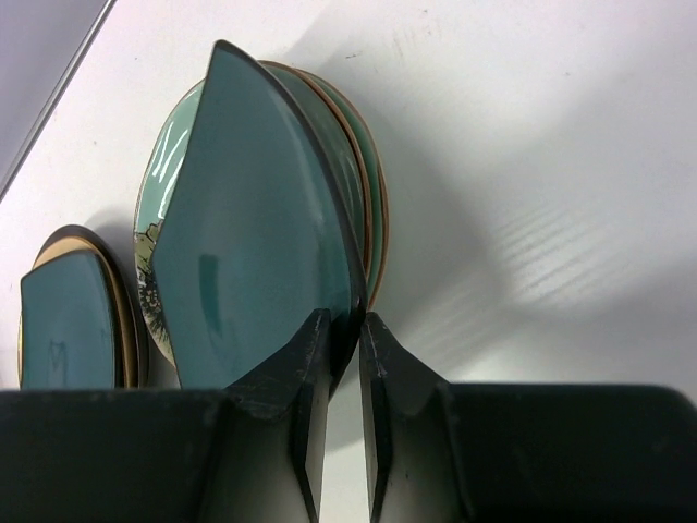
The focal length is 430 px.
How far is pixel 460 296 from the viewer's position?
0.202 m

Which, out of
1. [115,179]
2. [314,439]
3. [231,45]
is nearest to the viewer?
[314,439]

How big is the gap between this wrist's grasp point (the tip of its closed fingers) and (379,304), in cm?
7.9

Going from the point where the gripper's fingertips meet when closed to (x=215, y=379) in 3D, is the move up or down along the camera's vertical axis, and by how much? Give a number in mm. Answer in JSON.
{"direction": "down", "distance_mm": 44}

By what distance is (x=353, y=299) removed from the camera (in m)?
0.148

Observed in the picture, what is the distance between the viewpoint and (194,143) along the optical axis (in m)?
0.248

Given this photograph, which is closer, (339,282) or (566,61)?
(339,282)

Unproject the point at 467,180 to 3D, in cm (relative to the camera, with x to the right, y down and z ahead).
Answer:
(5.8, -3.7, 20.1)

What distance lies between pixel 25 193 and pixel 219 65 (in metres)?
0.414

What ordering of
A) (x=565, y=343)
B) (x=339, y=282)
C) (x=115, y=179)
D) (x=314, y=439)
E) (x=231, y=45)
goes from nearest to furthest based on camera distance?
(x=314, y=439) → (x=339, y=282) → (x=565, y=343) → (x=231, y=45) → (x=115, y=179)

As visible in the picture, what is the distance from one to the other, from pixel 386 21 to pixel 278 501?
0.768ft

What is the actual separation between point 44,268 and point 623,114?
429 mm

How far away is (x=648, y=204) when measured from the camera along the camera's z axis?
0.161m

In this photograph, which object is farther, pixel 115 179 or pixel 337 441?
pixel 115 179

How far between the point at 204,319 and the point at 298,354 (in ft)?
0.510

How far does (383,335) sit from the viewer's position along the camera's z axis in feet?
0.380

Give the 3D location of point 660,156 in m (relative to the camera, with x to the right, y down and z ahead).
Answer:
(0.118, -0.039, 0.159)

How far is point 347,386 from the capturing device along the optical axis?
235 mm

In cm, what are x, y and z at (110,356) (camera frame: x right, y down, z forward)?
(-16.2, 6.7, 29.5)

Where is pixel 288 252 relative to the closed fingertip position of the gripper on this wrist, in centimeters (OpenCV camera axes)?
(-2.4, -2.4, 3.1)

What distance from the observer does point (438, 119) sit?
209 millimetres

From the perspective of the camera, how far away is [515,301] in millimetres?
187

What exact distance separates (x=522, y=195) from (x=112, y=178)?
35.2 centimetres

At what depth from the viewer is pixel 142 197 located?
300mm

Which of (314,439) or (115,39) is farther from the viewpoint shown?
(115,39)

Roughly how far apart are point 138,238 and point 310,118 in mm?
176

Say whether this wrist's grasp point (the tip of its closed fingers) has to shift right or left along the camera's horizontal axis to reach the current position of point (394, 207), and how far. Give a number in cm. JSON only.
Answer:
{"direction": "right", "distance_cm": 2.6}
